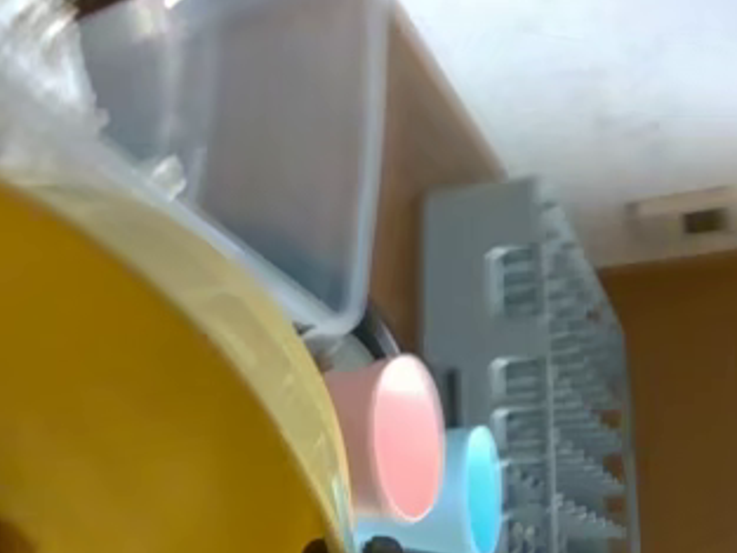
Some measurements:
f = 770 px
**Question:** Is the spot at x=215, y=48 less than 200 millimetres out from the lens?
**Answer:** No.

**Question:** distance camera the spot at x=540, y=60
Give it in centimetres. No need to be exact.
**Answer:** About 75 centimetres.

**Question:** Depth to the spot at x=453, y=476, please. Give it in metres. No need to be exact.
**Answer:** About 0.41 metres.

